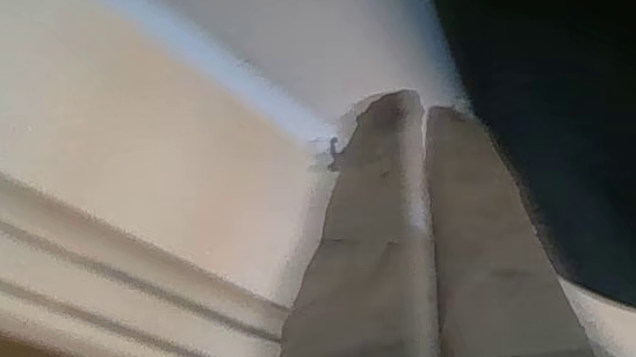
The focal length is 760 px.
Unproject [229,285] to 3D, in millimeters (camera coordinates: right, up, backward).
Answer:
(-86, -105, -746)

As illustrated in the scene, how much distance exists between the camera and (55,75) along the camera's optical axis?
609mm

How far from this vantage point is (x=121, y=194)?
655mm

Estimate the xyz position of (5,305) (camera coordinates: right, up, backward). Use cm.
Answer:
(-24.4, -9.9, -60.3)

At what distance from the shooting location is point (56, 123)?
612 mm

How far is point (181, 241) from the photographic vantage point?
0.702m

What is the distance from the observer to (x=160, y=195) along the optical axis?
2.239 feet

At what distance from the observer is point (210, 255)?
2.380ft

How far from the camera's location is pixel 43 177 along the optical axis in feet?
1.996

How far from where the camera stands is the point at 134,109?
0.658 metres

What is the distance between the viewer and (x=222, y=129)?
723 mm

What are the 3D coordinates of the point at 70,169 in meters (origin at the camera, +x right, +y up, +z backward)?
(-0.201, 0.007, -0.623)

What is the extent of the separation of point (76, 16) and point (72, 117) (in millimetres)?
82
